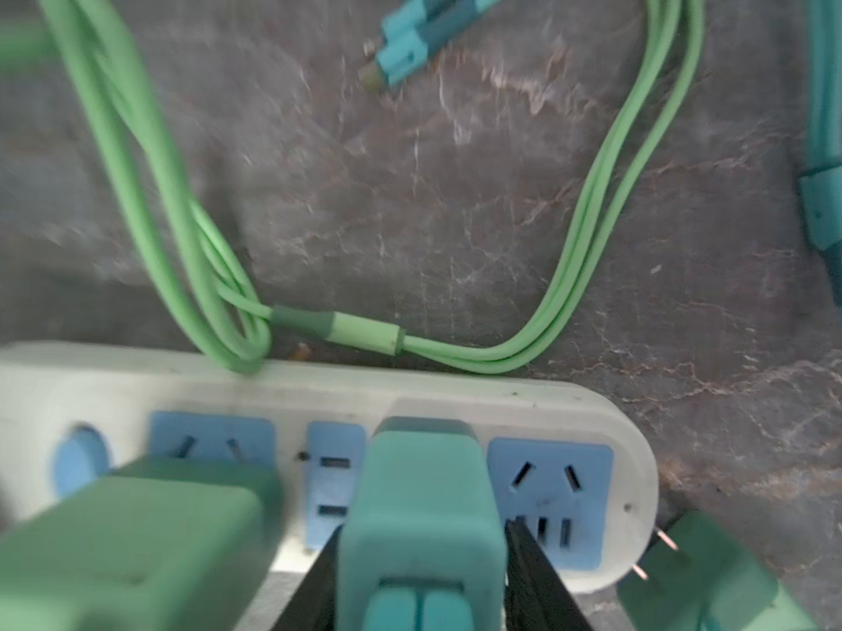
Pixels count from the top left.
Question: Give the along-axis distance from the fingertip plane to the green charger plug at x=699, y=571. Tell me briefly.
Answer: The green charger plug at x=699, y=571 is 11 mm ahead.

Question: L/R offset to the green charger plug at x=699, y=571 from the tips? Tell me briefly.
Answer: 82 mm right, roughly.

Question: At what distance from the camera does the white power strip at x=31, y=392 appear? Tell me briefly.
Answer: 100 mm or so.

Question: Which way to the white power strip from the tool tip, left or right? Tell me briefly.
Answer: Looks like left.

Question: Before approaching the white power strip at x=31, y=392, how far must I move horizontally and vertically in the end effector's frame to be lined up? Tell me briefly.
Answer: You'd move 103 mm left and 29 mm up.

